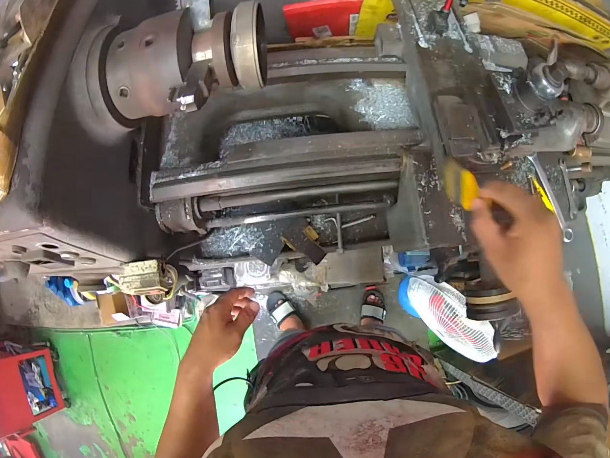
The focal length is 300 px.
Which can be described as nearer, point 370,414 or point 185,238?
point 370,414

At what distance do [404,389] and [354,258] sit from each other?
779 mm

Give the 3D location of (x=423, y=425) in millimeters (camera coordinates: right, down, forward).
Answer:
(94, 169, 201)

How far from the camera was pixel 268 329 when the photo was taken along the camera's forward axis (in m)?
1.351

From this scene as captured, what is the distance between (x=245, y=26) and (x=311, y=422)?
431 millimetres

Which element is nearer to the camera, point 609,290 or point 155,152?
point 155,152

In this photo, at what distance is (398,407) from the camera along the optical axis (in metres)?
0.236

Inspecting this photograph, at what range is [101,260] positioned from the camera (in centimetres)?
43.2

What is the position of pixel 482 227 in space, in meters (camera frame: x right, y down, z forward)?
(0.176, -0.001, 0.264)

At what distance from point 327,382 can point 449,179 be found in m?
0.311

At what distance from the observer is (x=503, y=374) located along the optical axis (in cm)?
75.2

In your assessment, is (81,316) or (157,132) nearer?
(157,132)

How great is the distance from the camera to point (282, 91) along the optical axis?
0.652 metres

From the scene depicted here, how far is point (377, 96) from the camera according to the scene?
59.4cm

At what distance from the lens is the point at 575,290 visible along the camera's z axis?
854 mm

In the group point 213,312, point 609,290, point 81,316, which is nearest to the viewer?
point 213,312

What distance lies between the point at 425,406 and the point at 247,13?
477 millimetres

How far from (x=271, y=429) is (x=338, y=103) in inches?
26.46

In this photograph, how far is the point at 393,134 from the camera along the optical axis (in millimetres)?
524

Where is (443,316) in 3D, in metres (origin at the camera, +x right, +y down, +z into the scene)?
(0.446, 0.292, 0.882)

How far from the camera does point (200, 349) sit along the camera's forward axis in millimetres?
381

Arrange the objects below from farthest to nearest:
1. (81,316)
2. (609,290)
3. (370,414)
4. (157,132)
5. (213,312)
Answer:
(81,316) → (609,290) → (157,132) → (213,312) → (370,414)

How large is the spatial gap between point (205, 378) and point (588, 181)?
3.637ft
